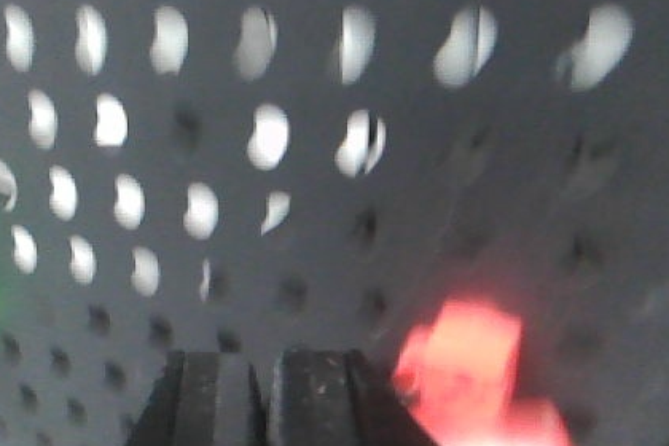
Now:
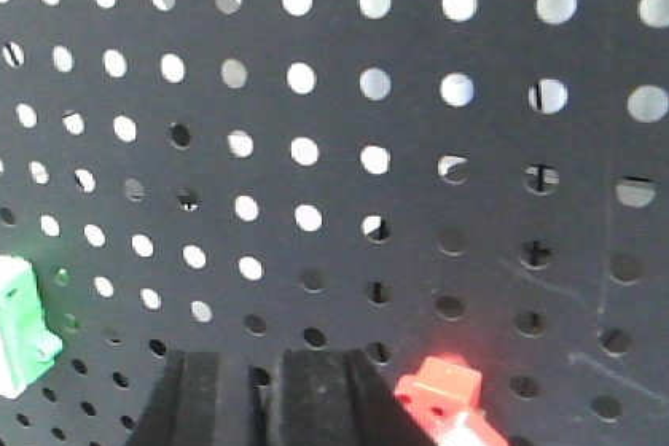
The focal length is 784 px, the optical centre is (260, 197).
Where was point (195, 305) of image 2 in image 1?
[139, 260]
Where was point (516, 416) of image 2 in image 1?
[572, 375]
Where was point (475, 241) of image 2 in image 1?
[507, 145]
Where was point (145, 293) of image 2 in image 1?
[77, 249]
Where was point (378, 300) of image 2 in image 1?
[374, 238]
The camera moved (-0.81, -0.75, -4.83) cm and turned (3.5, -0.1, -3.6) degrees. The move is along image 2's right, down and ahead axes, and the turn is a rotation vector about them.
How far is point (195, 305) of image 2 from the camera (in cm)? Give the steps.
Same point in image 1: (139, 260)
Lens distortion: small
Without the rotation = (139, 260) rotated by (-3.5, 0.1, 3.6) degrees = (134, 301)
Parallax in x = 134 - 195 = -61 px
Pixels from centre = 134 - 260 = -126 px
Depth = (focal length * move right - pixels from centre * move ahead) / parallax = (784 * (-0.81) - (-126) * (-4.83)) / (-61) = (-635.04 - 608.58) / (-61) = -1243.62 / (-61) = 20.4 cm
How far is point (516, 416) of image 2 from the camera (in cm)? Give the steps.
Same point in image 1: (572, 375)
Lens distortion: small
Without the rotation = (572, 375) rotated by (-3.5, 0.1, 3.6) degrees = (565, 446)
Parallax in x = 565 - 516 = 49 px
Pixels from centre = 565 - 260 = 305 px
Depth = (focal length * move right - pixels from centre * move ahead) / parallax = (784 * (-0.81) - 305 * (-4.83)) / 49 = (-635.04 - (-1473.15)) / 49 = 838.11 / 49 = 17.1 cm
